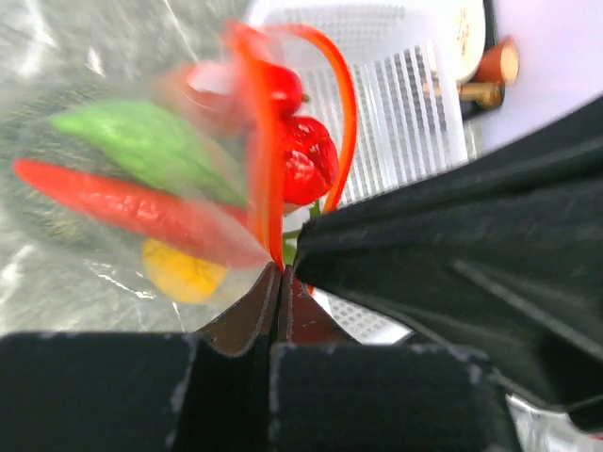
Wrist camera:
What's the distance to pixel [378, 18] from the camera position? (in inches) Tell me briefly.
Approximately 15.4 inches.
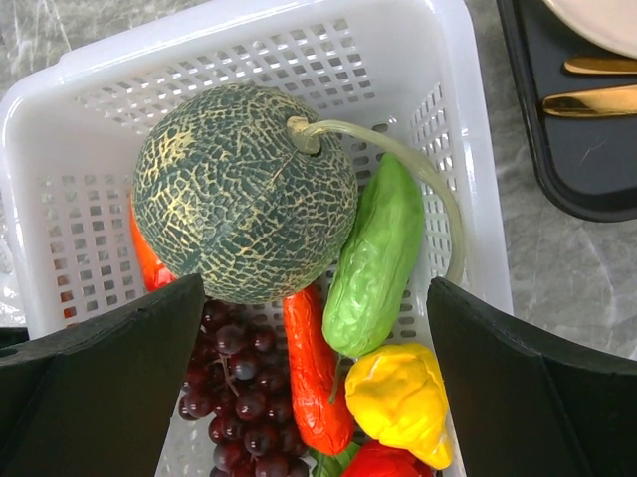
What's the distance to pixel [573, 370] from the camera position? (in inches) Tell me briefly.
Approximately 2.4 inches.
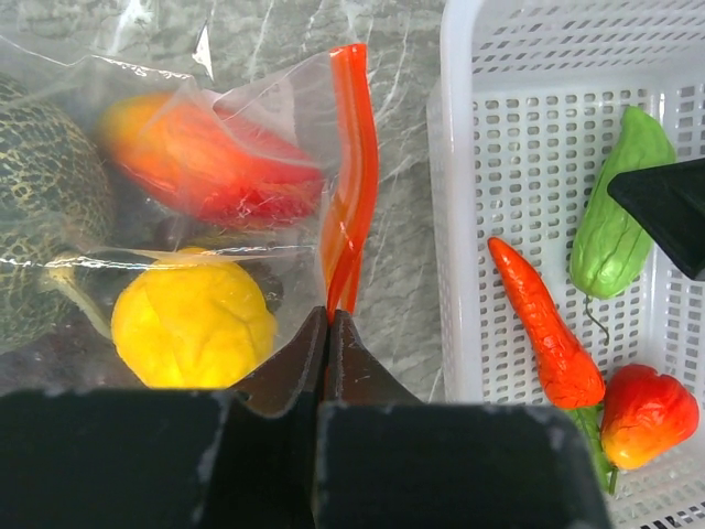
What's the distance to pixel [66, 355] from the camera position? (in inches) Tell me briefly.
Approximately 10.1 inches.
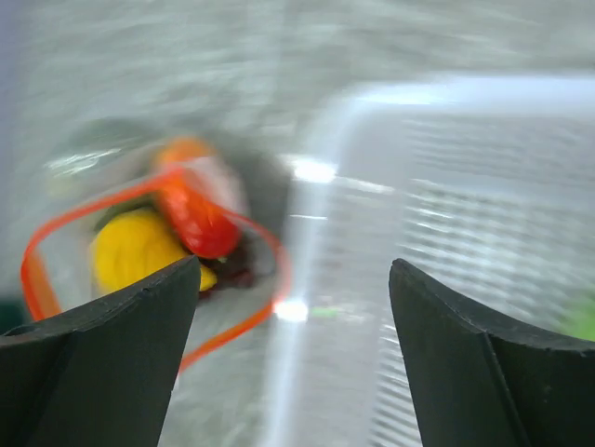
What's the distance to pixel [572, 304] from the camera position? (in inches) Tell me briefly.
Approximately 9.4 inches.
